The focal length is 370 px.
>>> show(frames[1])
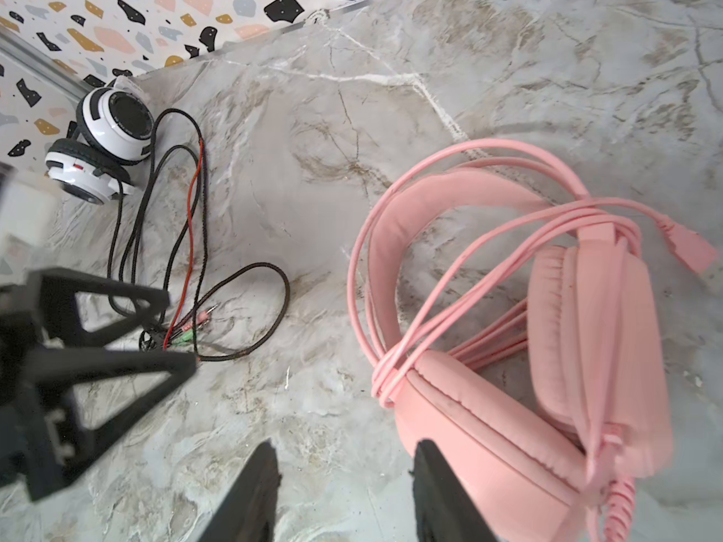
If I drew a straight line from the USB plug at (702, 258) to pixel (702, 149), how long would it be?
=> 7.5 cm
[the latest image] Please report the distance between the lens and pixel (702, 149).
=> 24.1 cm
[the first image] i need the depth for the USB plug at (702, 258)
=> 21.6 cm
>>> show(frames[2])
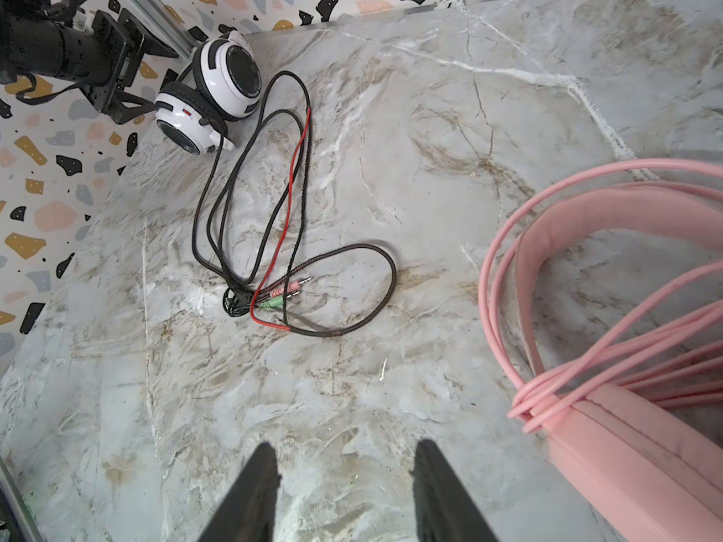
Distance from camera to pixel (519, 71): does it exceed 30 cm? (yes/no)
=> yes
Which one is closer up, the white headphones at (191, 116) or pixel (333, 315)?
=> pixel (333, 315)
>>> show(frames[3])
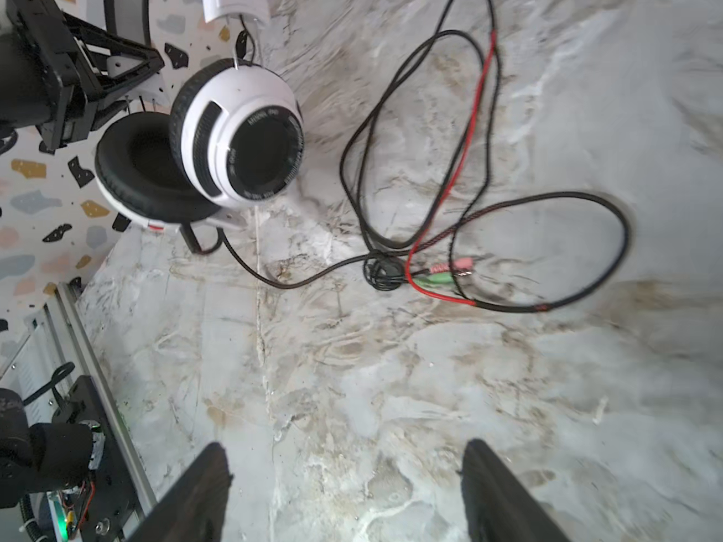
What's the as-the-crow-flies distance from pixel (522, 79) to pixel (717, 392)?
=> 26.6 cm
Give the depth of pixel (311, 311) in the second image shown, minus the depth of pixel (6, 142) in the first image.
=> -28.1 cm
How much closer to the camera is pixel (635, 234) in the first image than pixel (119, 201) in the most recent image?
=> 6.2 cm
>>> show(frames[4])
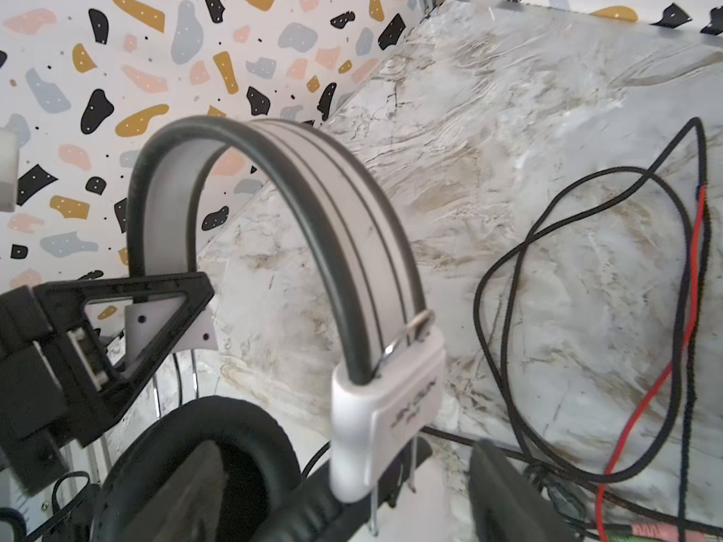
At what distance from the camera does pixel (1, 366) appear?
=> 12.7 cm
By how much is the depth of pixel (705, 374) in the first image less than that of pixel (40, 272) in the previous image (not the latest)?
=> 37.0 cm
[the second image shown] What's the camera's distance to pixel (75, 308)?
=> 56.3 cm
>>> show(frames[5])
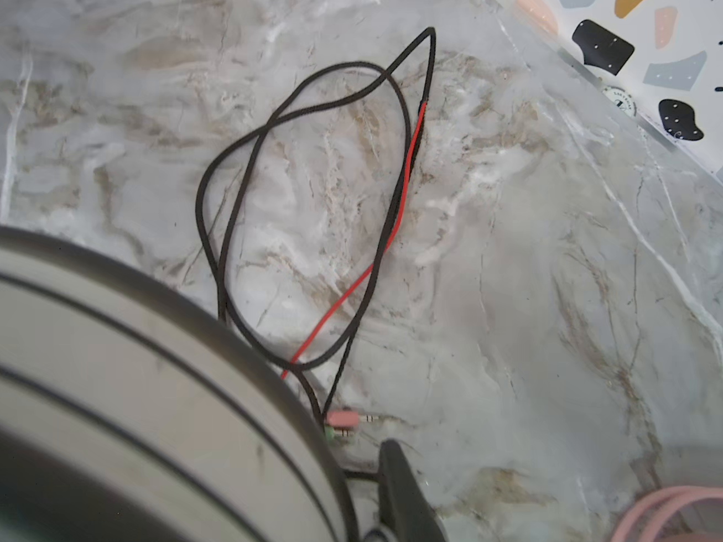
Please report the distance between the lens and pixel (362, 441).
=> 25.5 cm
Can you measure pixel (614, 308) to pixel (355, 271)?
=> 21.2 cm
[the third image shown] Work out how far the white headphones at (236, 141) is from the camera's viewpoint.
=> 23.0 cm
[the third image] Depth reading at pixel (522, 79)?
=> 34.5 cm
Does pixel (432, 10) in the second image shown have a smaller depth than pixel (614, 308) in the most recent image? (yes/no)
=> no
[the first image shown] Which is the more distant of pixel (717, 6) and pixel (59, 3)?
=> pixel (59, 3)
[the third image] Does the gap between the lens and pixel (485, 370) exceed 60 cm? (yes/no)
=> no
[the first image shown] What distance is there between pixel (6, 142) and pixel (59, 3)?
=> 27.5 cm
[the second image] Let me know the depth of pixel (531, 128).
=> 33.4 cm
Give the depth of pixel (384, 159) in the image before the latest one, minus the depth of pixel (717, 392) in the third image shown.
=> 22.6 cm
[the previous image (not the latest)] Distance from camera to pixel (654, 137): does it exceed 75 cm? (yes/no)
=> no
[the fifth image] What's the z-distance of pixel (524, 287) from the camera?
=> 29.9 cm
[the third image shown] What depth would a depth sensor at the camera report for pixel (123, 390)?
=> 45.3 cm
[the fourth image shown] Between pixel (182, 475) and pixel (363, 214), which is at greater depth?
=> pixel (363, 214)
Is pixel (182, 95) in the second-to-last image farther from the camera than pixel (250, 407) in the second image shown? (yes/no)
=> yes
